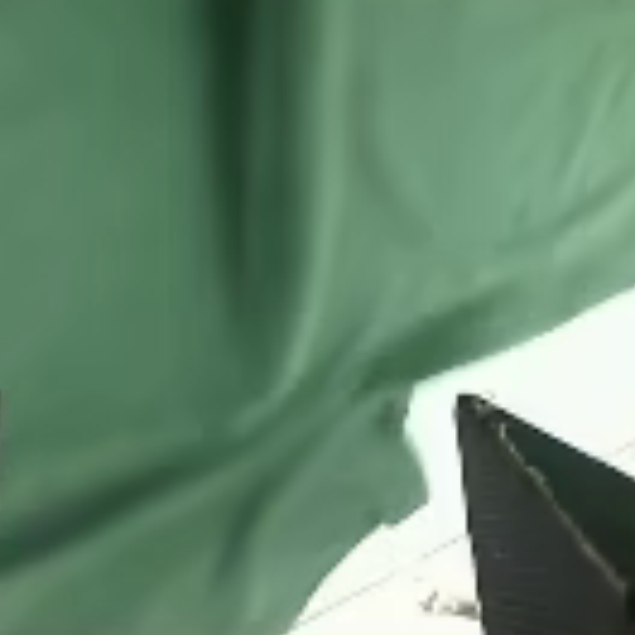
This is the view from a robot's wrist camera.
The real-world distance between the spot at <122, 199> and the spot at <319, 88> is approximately 7.1 centimetres.
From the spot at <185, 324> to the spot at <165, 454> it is 5.2 centimetres.
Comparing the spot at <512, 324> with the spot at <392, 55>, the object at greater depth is the spot at <512, 324>.
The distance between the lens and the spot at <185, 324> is 35.5 centimetres.
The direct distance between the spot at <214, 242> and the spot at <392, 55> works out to 8.0 centimetres.
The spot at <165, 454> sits 38.3 centimetres from the camera.
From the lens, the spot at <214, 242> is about 34.4 centimetres away.
